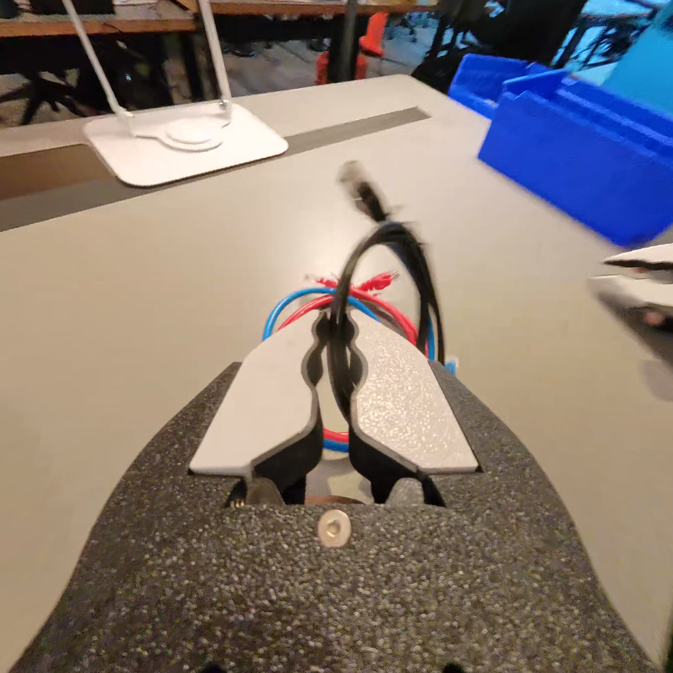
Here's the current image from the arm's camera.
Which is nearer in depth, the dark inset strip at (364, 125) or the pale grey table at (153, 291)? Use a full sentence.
Between the pale grey table at (153, 291) and the dark inset strip at (364, 125), the nearer to the camera turns out to be the pale grey table.
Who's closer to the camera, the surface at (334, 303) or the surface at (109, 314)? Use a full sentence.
In the depth comparison of the surface at (334, 303) and the surface at (109, 314), the closer one is the surface at (334, 303).
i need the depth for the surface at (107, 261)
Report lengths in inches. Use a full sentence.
Seen from the camera, the surface at (107, 261) lies at a depth of 10.5 in.
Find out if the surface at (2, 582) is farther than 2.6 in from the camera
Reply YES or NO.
YES
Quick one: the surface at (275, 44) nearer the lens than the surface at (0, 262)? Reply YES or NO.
NO
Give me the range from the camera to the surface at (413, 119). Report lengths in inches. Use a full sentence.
The surface at (413, 119) has a depth from the camera of 21.5 in.
